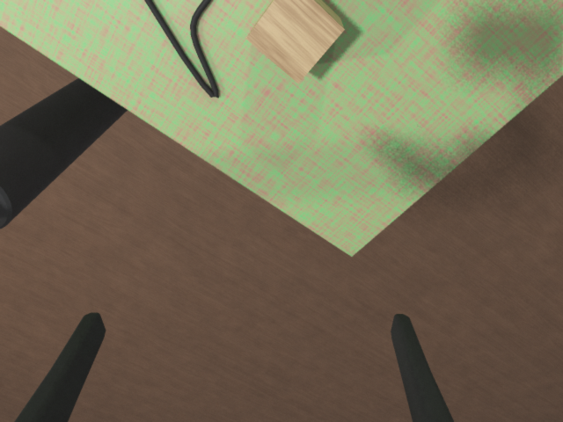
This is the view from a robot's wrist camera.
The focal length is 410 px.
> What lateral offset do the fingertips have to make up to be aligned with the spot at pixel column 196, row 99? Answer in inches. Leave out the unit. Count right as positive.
-2.9
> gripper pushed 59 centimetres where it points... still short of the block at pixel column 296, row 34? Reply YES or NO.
NO
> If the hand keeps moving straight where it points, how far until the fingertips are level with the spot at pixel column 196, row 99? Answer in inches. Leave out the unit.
12.0
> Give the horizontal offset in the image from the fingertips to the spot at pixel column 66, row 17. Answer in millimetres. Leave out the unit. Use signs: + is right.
-179
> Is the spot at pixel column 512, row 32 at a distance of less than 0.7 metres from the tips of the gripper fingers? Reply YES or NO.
YES
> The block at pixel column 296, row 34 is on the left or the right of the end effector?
right
